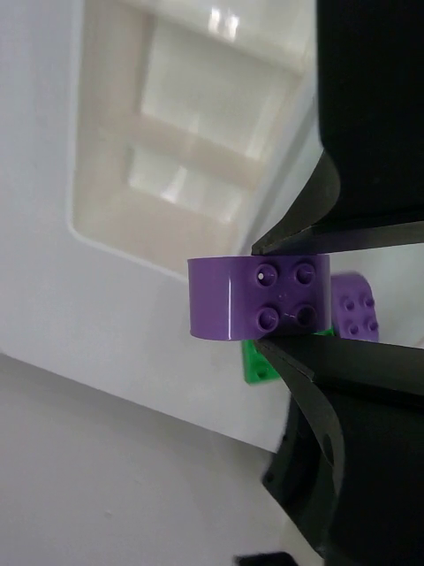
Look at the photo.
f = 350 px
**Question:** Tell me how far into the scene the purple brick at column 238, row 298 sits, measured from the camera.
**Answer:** Roughly 13.0 cm.

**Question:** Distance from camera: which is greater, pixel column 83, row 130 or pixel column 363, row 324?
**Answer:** Pixel column 83, row 130.

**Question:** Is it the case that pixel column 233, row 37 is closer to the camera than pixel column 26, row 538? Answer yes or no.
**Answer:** Yes.

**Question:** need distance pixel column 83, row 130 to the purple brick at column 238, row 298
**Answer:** Roughly 18.8 cm.

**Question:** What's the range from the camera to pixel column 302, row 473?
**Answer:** Roughly 24.4 cm.

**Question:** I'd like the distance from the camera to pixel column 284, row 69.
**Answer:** Roughly 26.5 cm.

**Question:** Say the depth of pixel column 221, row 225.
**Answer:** Roughly 36.0 cm.

